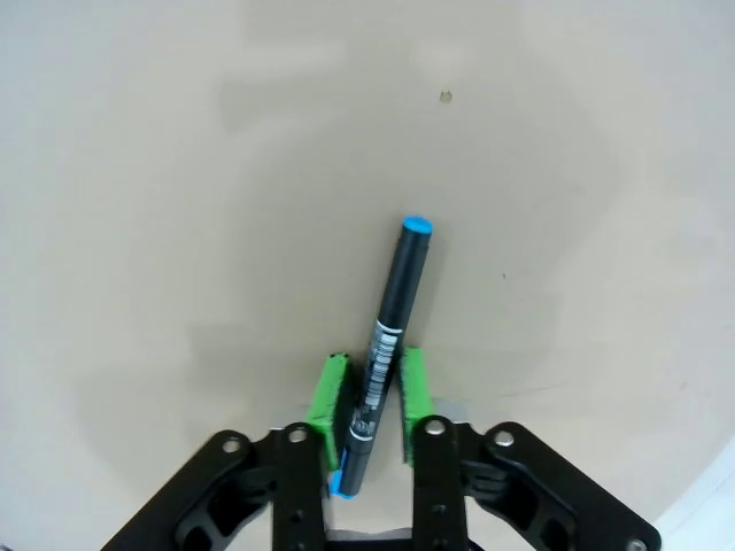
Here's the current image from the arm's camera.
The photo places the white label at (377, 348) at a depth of 0.14 meters.
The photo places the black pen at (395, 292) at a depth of 0.13 meters.
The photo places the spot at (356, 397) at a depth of 0.15 meters.
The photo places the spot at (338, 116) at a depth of 0.11 meters.
